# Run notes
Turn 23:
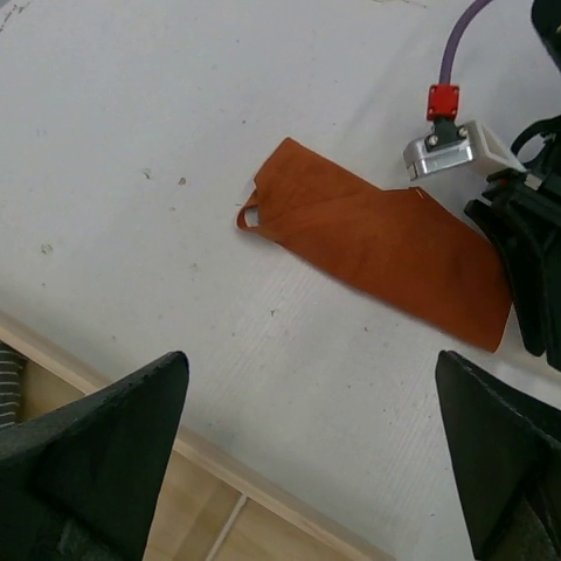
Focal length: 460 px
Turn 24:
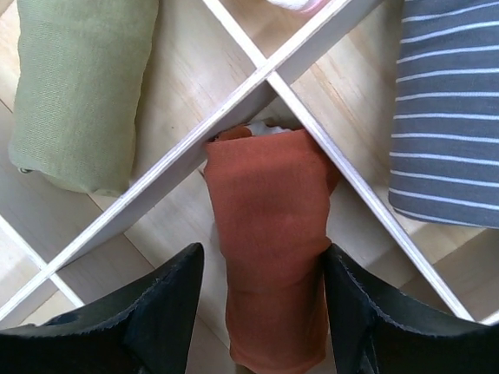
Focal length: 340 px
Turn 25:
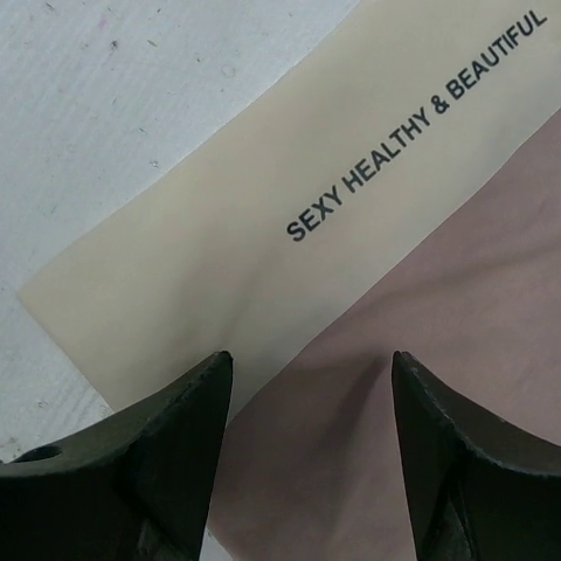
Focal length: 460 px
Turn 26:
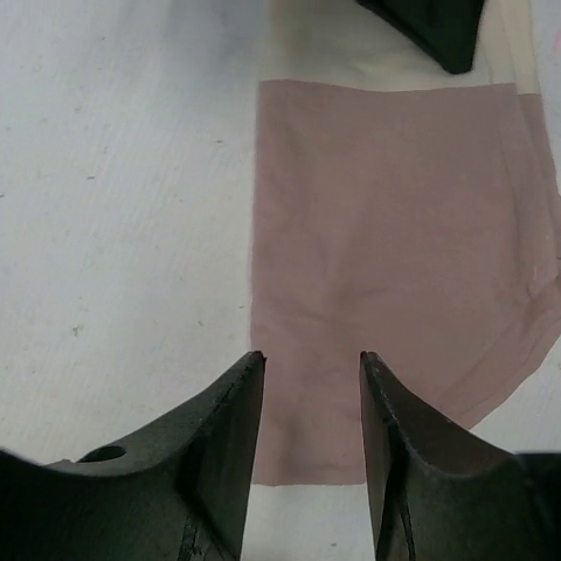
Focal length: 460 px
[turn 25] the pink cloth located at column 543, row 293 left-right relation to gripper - right
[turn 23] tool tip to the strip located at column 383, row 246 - 21.7 centimeters
